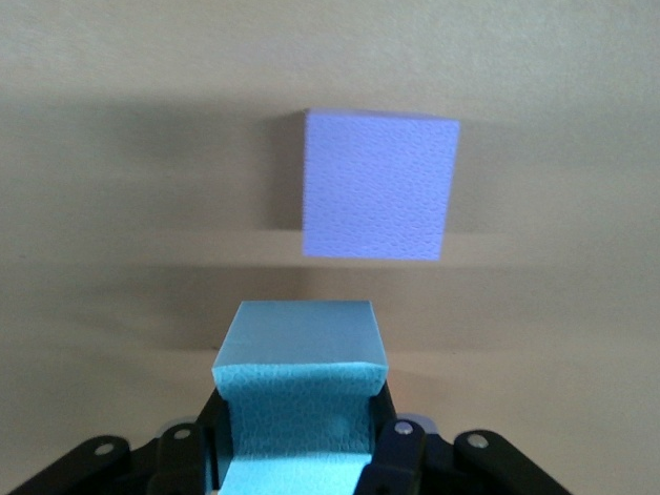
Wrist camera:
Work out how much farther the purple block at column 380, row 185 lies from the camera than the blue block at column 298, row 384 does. Roughly 1.0 inches.
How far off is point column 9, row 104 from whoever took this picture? Depth: 8.2 inches.
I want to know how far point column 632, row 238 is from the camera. It's 9.3 inches away.
